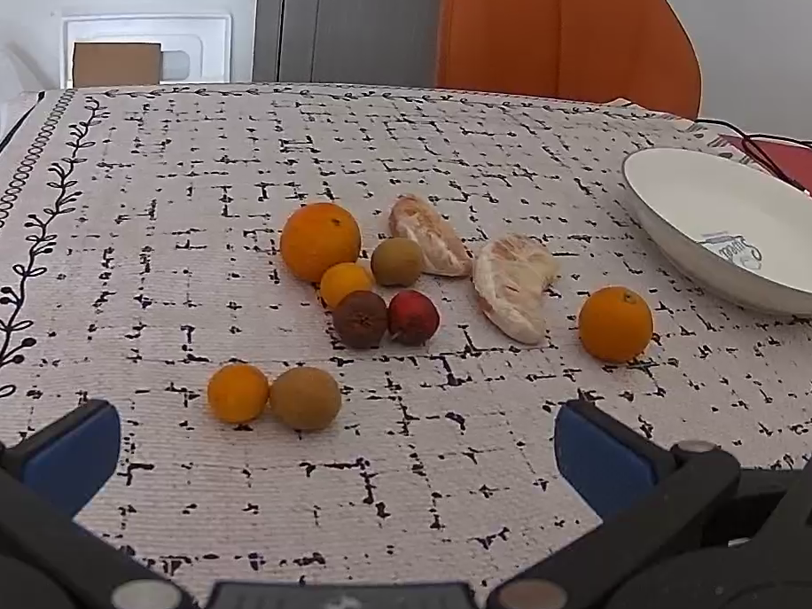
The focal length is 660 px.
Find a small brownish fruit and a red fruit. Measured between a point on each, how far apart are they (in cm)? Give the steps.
Small brownish fruit: pixel (399, 259), depth ≈ 33.9 cm
Red fruit: pixel (414, 319), depth ≈ 29.9 cm
Difference in the image plane ≈ 2.7 cm
Depth difference = 33.9 − 29.9 = 4.0 cm
Straight-line distance = √(difference in the image plane² + depth difference²) = √(2.7² + 4.0²) = 4.8 cm
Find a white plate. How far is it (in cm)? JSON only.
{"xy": [753, 238], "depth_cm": 43.5}
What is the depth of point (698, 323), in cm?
34.2
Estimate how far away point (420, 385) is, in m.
0.285
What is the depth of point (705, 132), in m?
0.627
